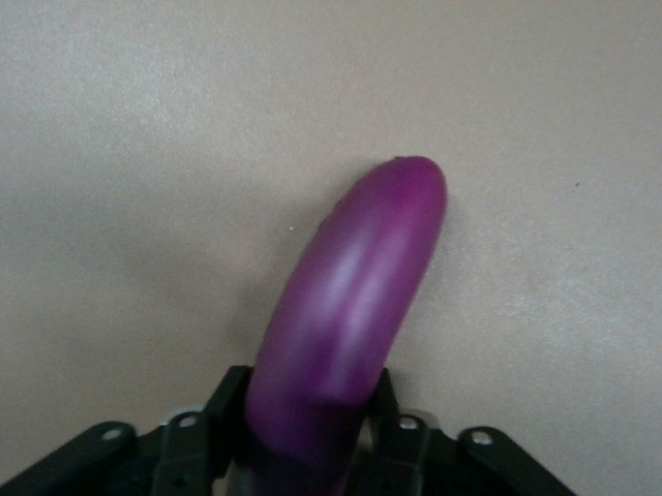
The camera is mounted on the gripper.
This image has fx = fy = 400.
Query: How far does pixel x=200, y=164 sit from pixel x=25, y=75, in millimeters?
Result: approx. 75 millimetres
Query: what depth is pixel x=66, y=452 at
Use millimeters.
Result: approx. 101 millimetres
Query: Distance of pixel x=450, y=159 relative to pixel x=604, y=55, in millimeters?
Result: approx. 69 millimetres
